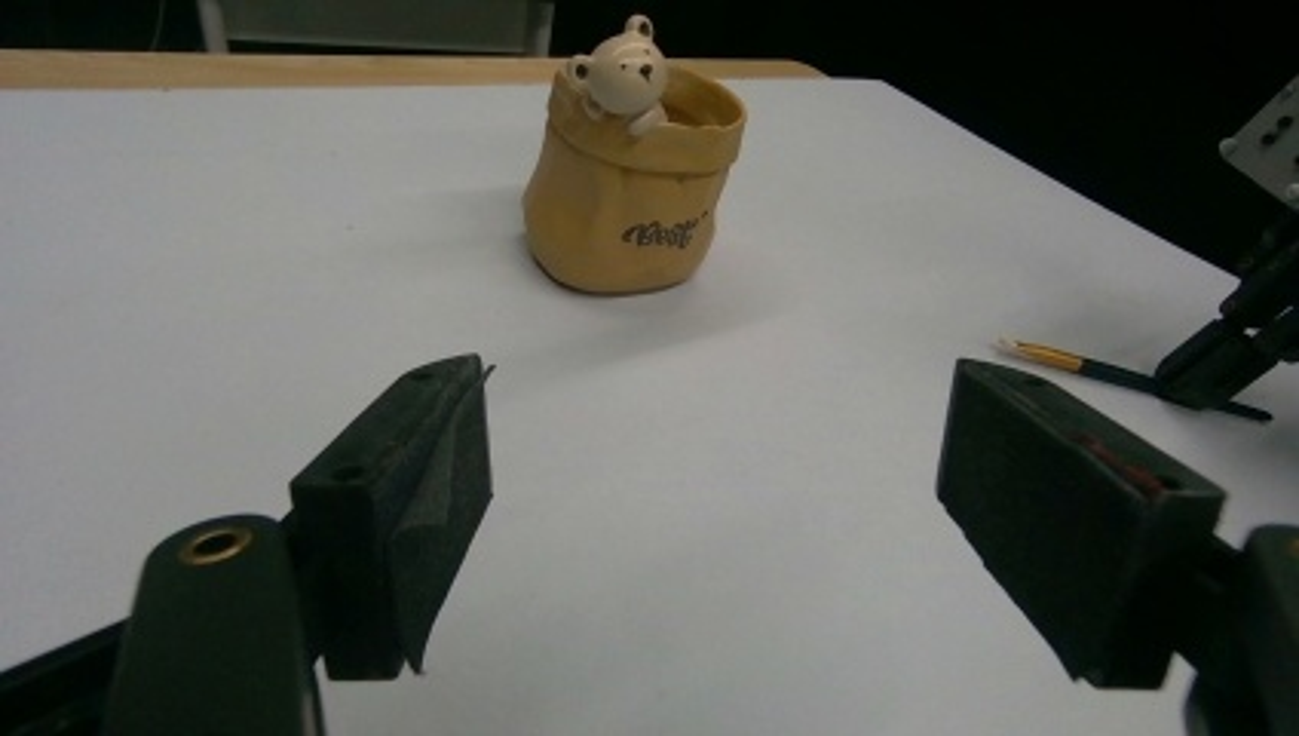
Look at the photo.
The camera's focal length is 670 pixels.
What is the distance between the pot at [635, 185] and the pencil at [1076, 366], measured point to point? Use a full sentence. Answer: The real-world distance between the pot at [635, 185] and the pencil at [1076, 366] is approximately 24.0 cm.
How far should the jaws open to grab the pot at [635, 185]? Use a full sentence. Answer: From the image, the width of the pot at [635, 185] is estimated at 7.5 cm.
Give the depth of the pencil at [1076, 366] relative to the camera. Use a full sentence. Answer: The pencil at [1076, 366] sits 32.8 cm from the camera.
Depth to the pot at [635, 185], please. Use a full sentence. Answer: The camera sees the pot at [635, 185] at a depth of 25.3 cm.
